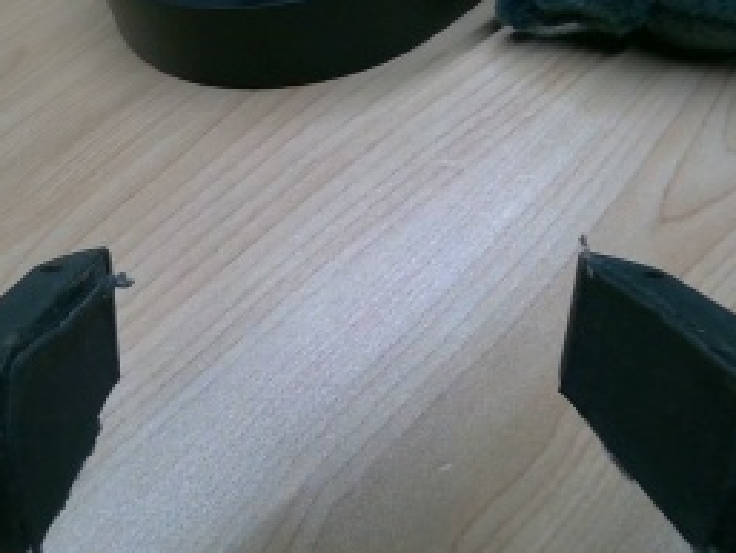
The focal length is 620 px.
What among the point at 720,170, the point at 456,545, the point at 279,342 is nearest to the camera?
the point at 456,545

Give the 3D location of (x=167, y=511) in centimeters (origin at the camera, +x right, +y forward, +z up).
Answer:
(-4.4, 13.2, -5.1)

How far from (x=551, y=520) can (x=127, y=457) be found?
91mm

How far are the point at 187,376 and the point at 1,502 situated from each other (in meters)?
0.084

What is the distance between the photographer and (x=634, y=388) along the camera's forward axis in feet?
0.284

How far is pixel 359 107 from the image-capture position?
0.196 metres

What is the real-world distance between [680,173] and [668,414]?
0.112 metres

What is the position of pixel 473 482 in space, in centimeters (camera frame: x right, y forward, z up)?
(2.1, 13.3, -4.2)

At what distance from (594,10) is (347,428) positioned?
0.138 m

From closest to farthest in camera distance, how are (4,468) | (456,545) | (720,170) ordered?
(4,468) → (456,545) → (720,170)

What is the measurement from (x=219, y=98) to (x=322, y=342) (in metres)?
0.099

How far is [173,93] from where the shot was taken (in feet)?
0.679

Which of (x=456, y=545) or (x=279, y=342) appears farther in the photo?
(x=279, y=342)

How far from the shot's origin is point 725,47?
0.183 metres

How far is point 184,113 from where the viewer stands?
0.660 ft

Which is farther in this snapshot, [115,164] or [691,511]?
[115,164]

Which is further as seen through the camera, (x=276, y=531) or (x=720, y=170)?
(x=720, y=170)

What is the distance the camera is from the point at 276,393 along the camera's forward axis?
0.477 feet

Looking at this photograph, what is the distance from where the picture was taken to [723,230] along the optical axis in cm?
16.3

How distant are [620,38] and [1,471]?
0.680ft

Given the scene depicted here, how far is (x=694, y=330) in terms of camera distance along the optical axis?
7.7cm

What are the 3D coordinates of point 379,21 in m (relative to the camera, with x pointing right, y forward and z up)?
(0.003, 0.195, 0.080)

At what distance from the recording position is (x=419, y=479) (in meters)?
0.134
